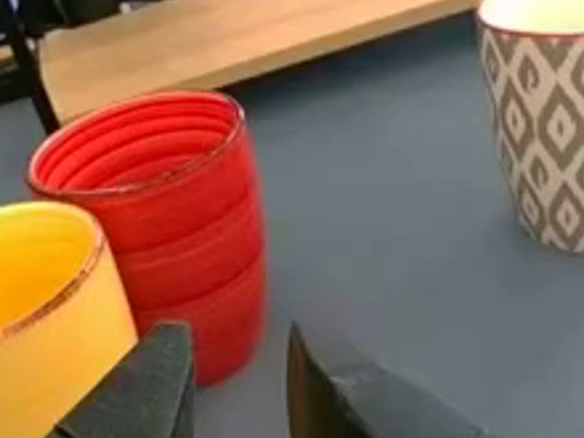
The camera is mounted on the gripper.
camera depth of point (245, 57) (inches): 22.2
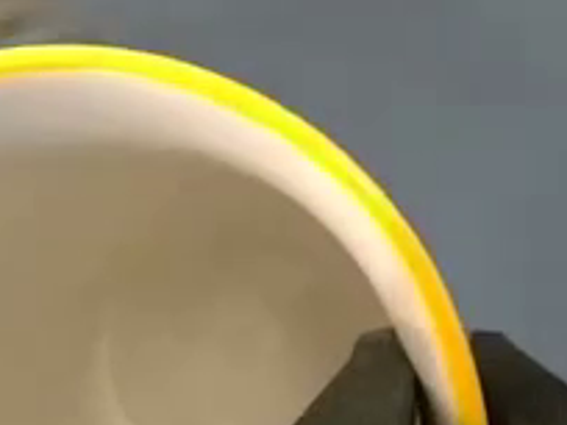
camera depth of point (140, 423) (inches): 5.9
